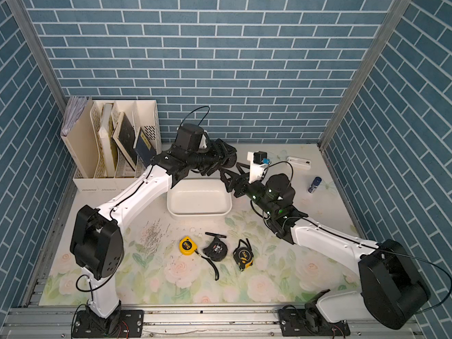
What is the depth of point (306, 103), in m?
1.096
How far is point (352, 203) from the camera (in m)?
1.072
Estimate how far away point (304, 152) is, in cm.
122.8
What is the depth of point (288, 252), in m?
0.900
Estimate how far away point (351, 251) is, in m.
0.489
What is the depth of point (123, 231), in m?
0.505
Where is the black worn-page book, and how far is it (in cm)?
(123, 136), 100.4 cm
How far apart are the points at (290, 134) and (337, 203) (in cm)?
38.7
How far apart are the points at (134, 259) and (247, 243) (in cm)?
40.8
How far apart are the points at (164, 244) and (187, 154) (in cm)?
43.0
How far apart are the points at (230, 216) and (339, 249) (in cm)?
50.2
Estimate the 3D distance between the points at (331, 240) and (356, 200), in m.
0.624
